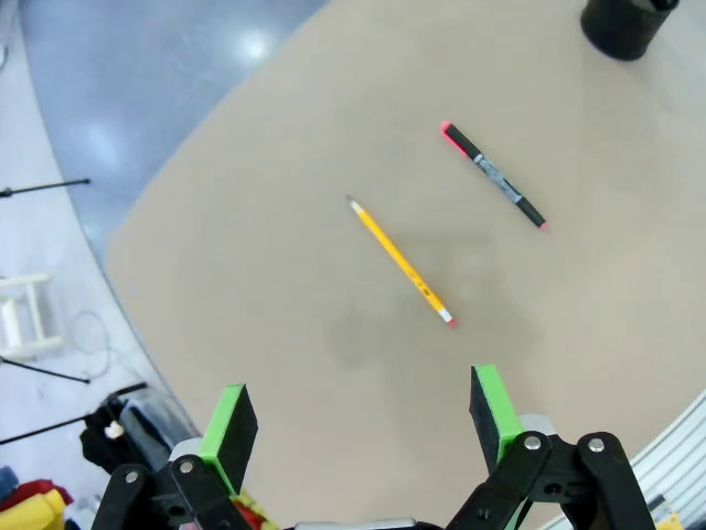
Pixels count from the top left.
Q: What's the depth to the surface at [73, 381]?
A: 178.7 centimetres
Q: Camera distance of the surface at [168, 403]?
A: 157.5 centimetres
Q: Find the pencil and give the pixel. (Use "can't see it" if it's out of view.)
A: [399, 262]
